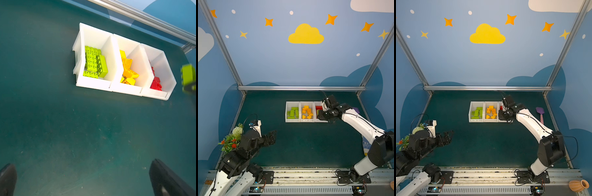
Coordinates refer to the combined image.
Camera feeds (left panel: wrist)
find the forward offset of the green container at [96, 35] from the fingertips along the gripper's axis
39.5 centimeters
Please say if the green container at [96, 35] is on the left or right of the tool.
right
